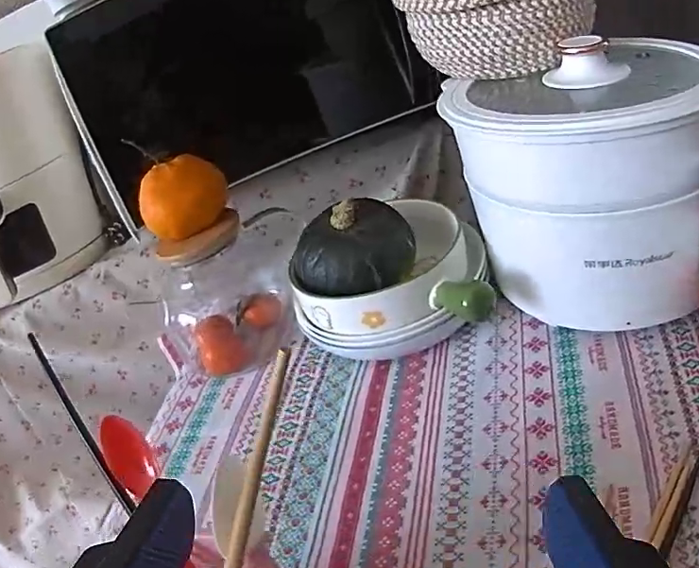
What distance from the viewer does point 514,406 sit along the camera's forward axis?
1.286 ft

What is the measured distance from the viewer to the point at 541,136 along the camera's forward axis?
335 mm

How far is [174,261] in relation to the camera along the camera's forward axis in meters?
0.49

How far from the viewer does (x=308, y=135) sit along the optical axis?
620 mm

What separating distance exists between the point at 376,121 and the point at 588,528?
588 mm

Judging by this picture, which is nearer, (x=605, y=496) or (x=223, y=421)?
(x=605, y=496)

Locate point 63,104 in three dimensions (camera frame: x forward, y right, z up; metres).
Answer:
(0.629, -0.349, 0.225)

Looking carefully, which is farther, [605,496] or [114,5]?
[114,5]

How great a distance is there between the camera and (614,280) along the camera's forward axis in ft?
1.22

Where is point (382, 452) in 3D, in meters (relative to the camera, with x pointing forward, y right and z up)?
(0.396, 0.023, -0.117)

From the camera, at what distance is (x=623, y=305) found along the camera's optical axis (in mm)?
383

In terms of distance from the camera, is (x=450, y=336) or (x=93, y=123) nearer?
(x=450, y=336)

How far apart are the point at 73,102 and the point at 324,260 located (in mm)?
312

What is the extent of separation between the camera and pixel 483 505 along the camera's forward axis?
333mm

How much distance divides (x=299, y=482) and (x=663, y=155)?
0.33m

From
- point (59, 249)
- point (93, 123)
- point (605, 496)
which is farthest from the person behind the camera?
point (59, 249)

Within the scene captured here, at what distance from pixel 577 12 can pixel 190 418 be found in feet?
1.53

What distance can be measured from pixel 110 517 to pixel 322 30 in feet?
1.66

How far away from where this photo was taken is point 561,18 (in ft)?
1.26

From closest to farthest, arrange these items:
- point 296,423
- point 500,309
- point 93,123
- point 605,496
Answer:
point 605,496 → point 296,423 → point 500,309 → point 93,123

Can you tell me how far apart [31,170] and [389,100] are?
1.366ft

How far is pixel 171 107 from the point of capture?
55.5 centimetres

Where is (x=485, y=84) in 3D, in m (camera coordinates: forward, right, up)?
(0.441, 0.107, 0.162)
